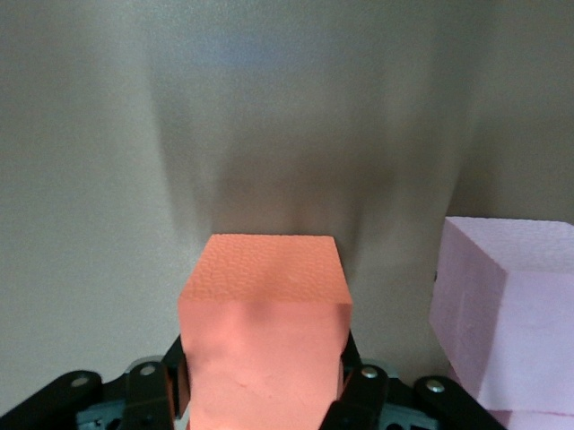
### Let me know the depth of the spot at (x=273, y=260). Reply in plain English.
I'd estimate 0.143 m.

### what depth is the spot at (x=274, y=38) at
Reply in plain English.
The depth is 0.144 m.

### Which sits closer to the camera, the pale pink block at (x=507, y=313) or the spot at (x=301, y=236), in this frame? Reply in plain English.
The pale pink block at (x=507, y=313) sits closer.

